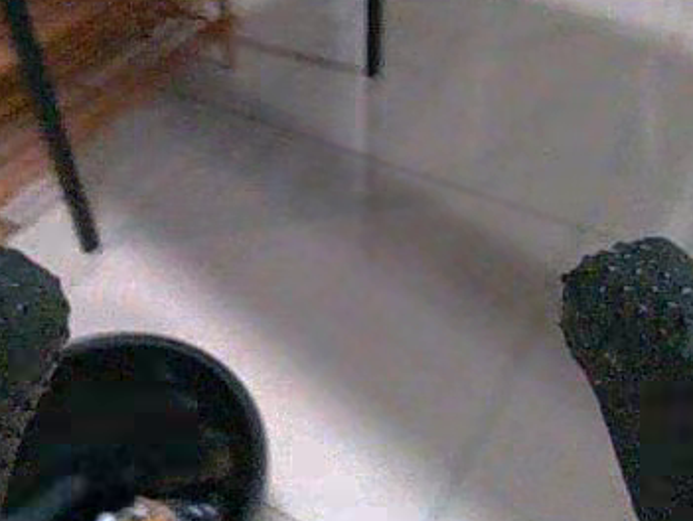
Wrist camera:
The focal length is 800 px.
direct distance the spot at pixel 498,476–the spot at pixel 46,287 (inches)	31.9
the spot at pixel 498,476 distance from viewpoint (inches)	33.5
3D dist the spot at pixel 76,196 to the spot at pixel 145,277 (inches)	5.4
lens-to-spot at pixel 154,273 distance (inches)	40.6
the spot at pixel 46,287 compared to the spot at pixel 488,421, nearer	spot at pixel 46,287
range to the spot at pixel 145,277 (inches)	40.4
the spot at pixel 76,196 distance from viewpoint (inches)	39.1
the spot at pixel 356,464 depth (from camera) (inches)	33.7
